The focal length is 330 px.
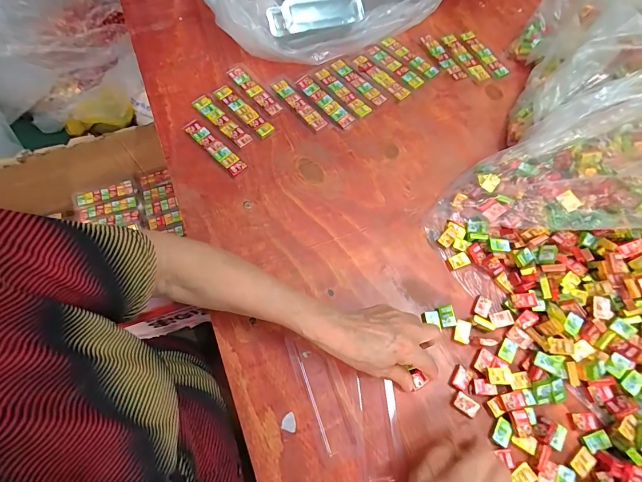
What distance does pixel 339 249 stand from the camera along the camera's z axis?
451 millimetres

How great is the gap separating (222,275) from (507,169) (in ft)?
1.330

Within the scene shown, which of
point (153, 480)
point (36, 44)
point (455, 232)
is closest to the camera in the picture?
point (153, 480)

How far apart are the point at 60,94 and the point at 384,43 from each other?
1236 mm

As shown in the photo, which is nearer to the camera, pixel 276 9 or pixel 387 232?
pixel 387 232

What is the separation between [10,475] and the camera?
0.180 metres

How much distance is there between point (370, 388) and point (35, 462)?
0.979 feet

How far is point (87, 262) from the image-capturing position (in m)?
0.247

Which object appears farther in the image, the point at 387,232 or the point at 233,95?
the point at 233,95

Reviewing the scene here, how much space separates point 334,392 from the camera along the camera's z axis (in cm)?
38.5

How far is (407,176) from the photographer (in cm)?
50.2

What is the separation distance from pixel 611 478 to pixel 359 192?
1.349 feet

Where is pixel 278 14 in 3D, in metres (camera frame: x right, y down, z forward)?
(-0.072, -0.385, 0.550)

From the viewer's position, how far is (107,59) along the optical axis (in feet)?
4.003

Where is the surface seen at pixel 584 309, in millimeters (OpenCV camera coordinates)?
(314, 80, 413)

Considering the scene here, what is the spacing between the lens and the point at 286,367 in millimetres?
392

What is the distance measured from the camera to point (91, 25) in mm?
1263

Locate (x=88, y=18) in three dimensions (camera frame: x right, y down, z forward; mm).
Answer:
(-925, -888, 1266)

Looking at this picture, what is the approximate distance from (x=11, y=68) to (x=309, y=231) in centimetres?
138.2

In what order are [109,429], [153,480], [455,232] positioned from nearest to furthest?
1. [109,429]
2. [153,480]
3. [455,232]

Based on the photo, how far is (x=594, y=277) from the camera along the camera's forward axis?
0.437 meters

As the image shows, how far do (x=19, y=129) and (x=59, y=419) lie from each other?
1.573 m

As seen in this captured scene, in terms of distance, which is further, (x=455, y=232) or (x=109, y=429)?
(x=455, y=232)
